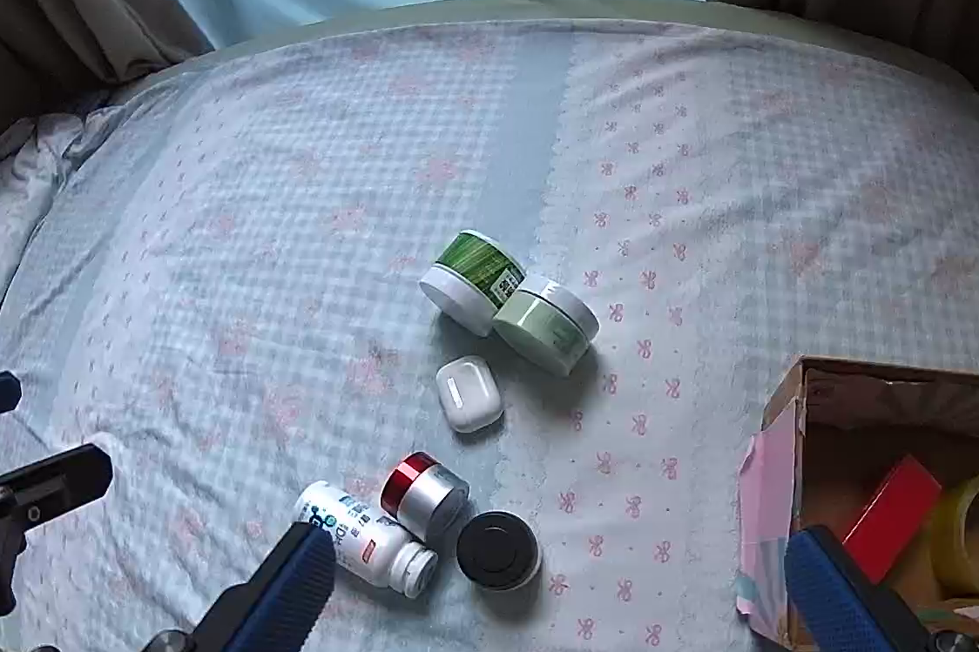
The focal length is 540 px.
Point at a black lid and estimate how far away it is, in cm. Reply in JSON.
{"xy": [499, 550], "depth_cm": 33.3}
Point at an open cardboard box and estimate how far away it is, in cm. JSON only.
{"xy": [948, 393], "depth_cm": 29.6}
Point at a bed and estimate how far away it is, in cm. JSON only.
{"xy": [730, 202], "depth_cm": 45.0}
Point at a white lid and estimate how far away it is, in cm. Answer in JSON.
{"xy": [463, 292], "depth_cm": 38.2}
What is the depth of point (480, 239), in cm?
39.1
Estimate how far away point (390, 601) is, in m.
0.36
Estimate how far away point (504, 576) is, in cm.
32.7
